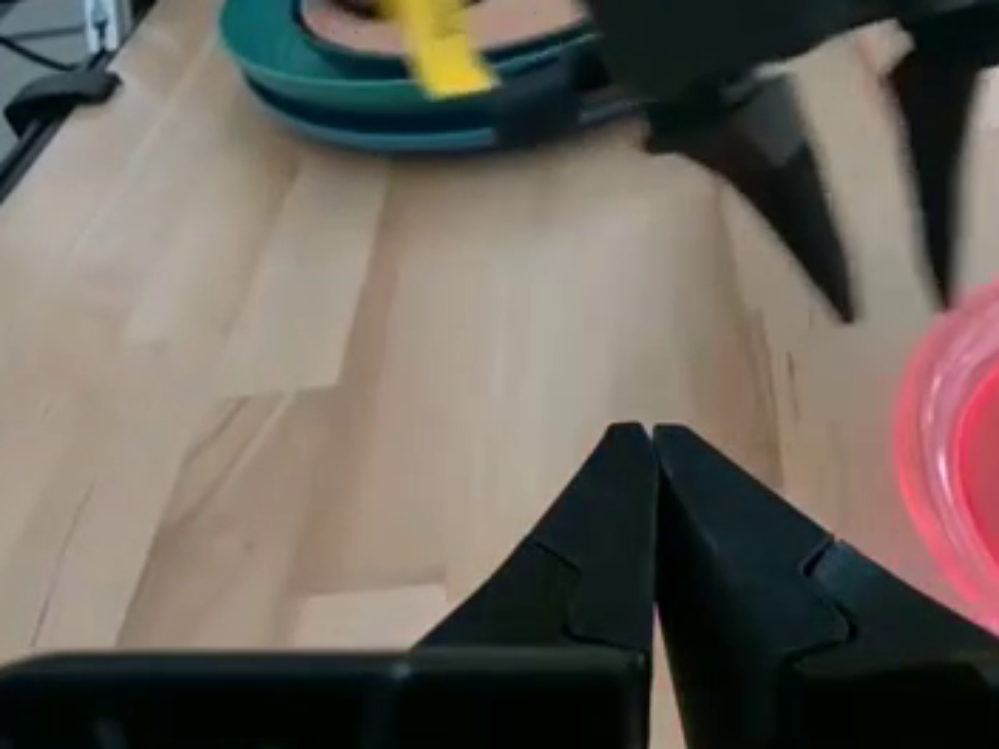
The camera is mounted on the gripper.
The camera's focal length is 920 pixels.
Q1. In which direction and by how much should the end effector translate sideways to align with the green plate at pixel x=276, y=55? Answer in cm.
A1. left 15 cm

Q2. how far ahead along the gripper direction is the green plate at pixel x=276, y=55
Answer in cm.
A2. 34 cm

